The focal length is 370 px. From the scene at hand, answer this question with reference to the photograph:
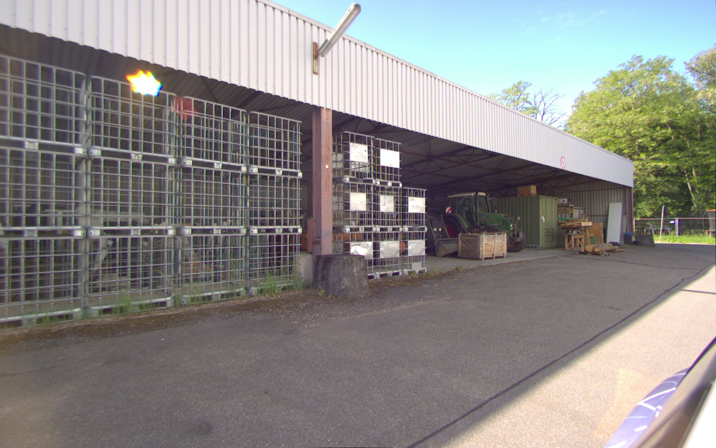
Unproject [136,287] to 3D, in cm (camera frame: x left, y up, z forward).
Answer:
(409, -123, 698)

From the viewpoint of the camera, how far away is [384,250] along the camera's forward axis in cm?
940

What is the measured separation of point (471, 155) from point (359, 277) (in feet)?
52.4

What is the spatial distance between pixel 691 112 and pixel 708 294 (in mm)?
42141

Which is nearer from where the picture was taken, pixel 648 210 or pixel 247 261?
pixel 247 261

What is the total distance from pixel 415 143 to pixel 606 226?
13.5 meters

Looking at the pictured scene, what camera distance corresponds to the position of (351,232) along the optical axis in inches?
414

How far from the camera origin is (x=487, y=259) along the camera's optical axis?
14084 mm

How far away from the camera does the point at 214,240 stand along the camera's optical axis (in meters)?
8.10

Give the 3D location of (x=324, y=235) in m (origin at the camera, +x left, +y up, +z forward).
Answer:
(0.64, -0.33, 8.17)

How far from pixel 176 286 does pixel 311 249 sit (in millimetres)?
2972

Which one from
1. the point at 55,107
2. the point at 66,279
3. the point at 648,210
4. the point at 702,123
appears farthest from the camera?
the point at 702,123

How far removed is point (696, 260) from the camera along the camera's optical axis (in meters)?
14.1

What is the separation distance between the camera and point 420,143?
17975 mm

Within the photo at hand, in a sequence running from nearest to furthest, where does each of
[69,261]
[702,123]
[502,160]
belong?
[69,261]
[502,160]
[702,123]

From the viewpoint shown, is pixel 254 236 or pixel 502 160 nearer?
pixel 254 236

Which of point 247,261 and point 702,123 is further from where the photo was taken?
point 702,123

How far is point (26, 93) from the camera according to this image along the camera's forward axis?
4.99 meters

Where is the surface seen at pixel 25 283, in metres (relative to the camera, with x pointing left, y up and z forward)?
(5.08, -0.96, 5.74)

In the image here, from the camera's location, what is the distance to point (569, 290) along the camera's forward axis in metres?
7.89

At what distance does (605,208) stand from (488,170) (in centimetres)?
923

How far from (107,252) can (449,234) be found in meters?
13.7

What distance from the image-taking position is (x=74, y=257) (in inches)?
205
